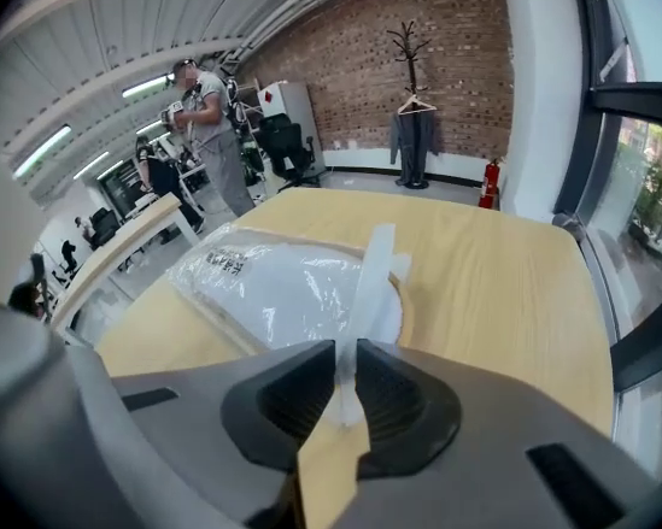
Where in the image can you see a red fire extinguisher?
x=488, y=183

Point to a standing person, then give the depth in m.
x=206, y=123, 1.0 metres

what is distance of pixel x=194, y=324 to the camera
A rough figure will do. Answer in a sentence.
The distance between the lens and pixel x=194, y=324 is 0.2 metres.

